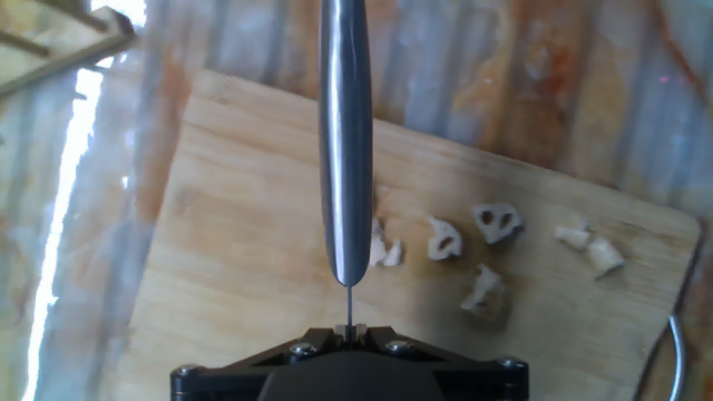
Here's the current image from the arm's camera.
Input: I need the actual distance from the surface at [505, 193] to the surface at [215, 295], not the on-screen one.
Output: 16.7 centimeters
Input: How far back from the lens is the surface at [510, 199]?
Output: 26.9 centimeters
Input: Estimate depth: the surface at [421, 318].
Output: 27.5 centimeters
Input: Along the viewing direction, how far away is the surface at [195, 269]?
Output: 27.7 centimeters
Input: From the viewpoint of this shot, is the surface at [505, 193] under 20 centimeters away?
Output: nope
Input: please estimate depth for the surface at [215, 295]
Output: 27.7 centimeters
